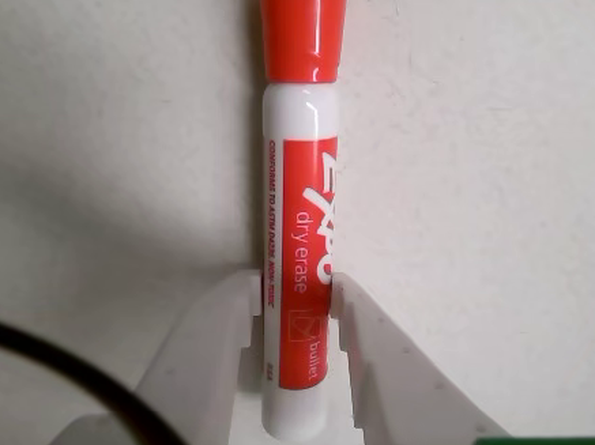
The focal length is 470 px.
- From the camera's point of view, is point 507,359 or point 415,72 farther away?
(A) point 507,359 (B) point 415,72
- A
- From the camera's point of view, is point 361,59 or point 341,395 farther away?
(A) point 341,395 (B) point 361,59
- A
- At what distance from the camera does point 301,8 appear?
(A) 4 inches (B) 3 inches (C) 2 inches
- A
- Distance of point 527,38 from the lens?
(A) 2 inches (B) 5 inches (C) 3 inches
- B
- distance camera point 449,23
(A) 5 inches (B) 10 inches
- A
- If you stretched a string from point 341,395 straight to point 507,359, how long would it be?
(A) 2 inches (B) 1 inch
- A
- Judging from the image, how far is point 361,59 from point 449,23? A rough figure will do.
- 1 inch
